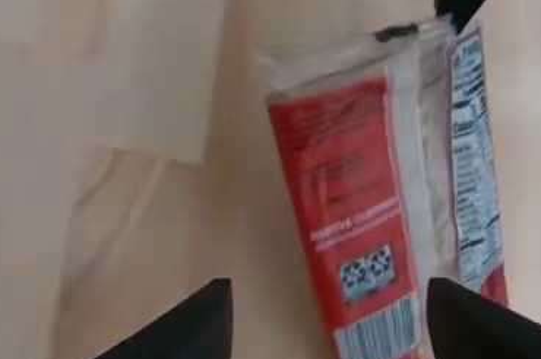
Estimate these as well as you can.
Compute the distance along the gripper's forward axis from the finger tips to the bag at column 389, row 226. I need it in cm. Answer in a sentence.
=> In the pointing direction, the distance still to close between the jaws and the bag at column 389, row 226 is 7.0 cm.
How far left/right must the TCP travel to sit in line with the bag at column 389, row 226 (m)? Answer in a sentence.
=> To be in line with the bag at column 389, row 226, the fingertips should slide 0.027 m right.
